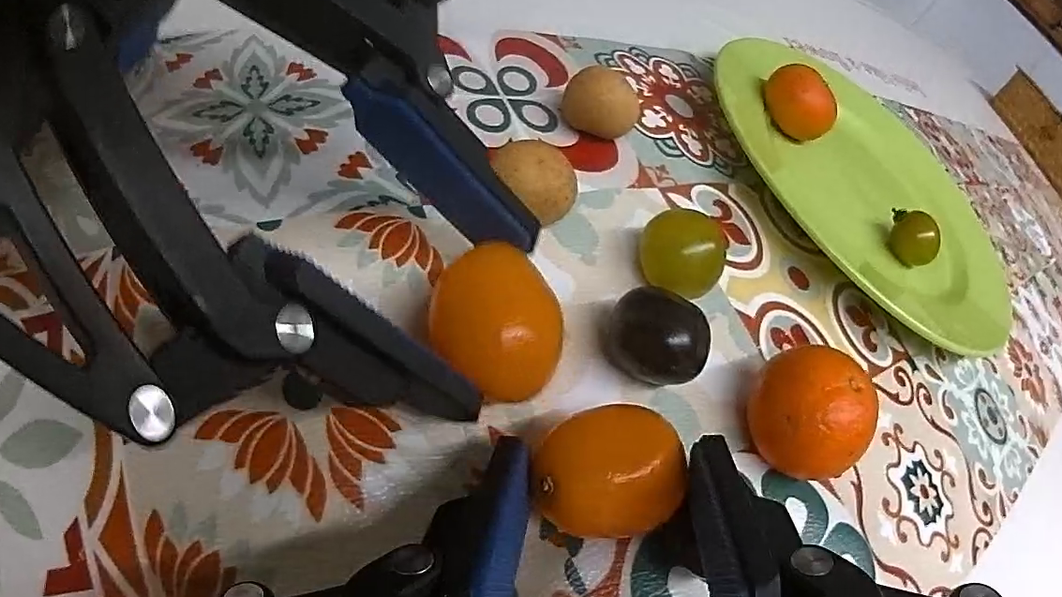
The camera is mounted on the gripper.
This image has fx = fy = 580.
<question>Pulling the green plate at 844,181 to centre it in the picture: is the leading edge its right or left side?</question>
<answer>left</answer>
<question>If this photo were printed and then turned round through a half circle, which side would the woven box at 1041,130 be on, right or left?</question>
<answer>left</answer>
